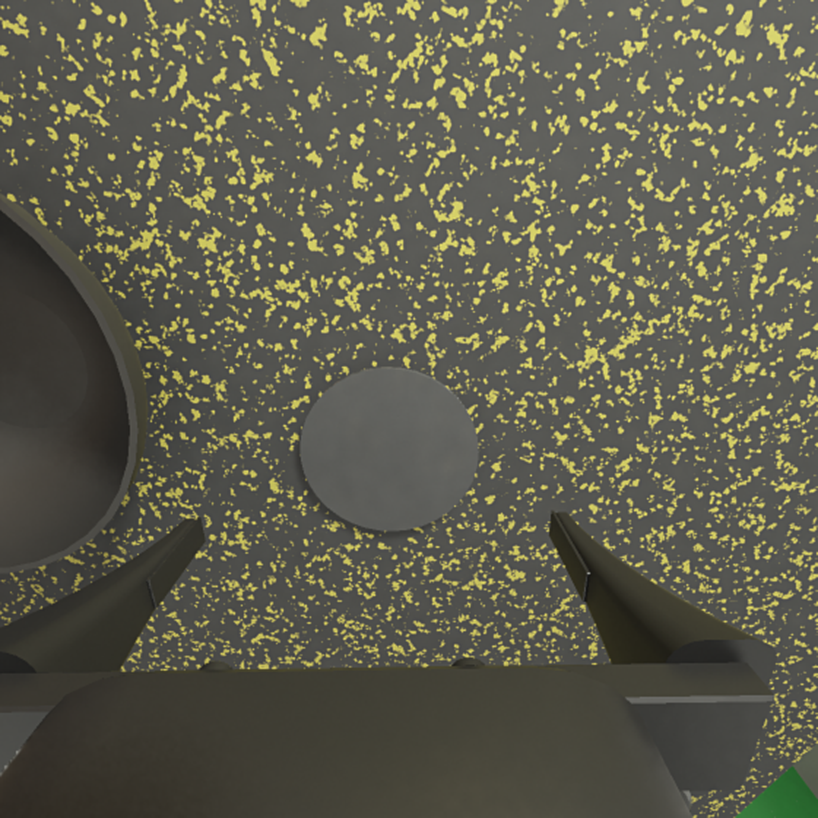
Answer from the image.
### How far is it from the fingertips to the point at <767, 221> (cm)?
21.0 cm.

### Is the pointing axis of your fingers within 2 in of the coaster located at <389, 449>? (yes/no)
Yes.

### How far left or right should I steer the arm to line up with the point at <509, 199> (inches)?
Right by 2.0 in.

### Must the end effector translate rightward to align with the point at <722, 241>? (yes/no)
Yes.

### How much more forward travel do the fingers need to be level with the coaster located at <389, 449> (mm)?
102 mm.

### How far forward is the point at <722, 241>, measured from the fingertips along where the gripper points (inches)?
4.1 in.

